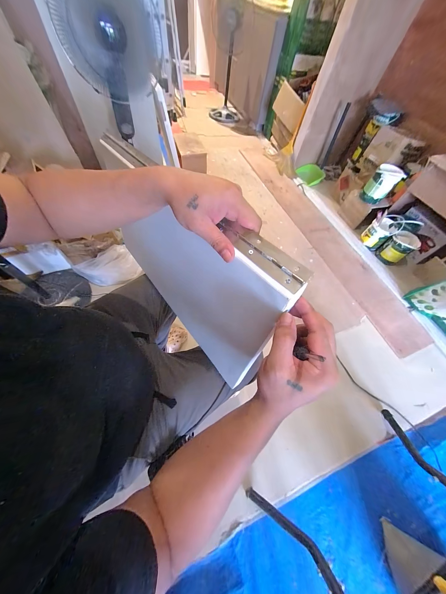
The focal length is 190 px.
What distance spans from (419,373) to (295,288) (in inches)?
60.27

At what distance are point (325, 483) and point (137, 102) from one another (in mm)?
2150

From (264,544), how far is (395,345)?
1171mm

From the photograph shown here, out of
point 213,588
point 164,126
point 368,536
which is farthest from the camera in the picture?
point 164,126

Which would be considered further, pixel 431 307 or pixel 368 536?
pixel 431 307

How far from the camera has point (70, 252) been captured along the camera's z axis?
99.8 cm

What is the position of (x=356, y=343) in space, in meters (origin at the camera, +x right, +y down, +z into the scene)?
(1.013, 0.349, 1.458)

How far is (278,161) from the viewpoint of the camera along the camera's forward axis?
80.16 inches

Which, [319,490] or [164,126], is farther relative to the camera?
[164,126]

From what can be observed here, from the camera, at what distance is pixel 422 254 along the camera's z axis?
144.1 centimetres

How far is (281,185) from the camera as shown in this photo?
1846 millimetres

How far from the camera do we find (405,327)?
1236mm

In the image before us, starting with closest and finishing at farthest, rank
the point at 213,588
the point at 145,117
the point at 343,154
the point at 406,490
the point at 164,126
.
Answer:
the point at 213,588, the point at 406,490, the point at 145,117, the point at 164,126, the point at 343,154

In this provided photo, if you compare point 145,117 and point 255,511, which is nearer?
point 255,511

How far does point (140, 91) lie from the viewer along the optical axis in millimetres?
1022

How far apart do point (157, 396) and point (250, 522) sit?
2.499ft

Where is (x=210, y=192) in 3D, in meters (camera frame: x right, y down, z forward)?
(-0.015, -0.125, 0.230)

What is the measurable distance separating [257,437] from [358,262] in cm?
164.9

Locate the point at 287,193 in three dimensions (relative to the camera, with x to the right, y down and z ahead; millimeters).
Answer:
(611, -977, 1823)

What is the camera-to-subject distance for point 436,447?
36.74 inches

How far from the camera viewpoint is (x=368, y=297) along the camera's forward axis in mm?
1408

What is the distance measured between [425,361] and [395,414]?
41.1cm

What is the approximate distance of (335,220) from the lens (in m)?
1.697
